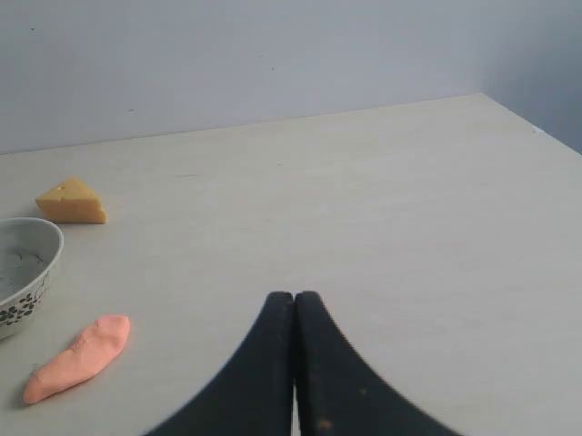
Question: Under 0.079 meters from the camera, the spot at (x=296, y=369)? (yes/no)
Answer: No.

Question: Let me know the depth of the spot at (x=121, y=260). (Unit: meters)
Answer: 0.427 meters.

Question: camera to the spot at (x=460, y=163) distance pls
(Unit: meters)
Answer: 0.542 meters.

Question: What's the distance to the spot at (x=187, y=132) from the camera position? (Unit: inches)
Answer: 26.3 inches.

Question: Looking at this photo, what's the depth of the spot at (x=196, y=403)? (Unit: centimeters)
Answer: 6.8 centimeters.

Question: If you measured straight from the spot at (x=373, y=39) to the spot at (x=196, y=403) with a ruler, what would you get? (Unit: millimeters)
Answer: 634 millimeters.

